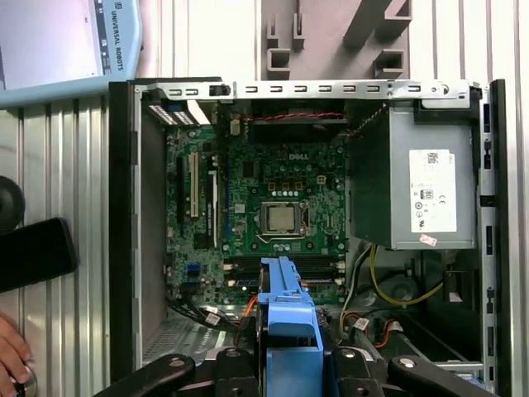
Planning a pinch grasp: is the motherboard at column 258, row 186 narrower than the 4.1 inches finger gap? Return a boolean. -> False
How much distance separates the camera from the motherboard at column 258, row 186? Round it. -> 0.45 meters.
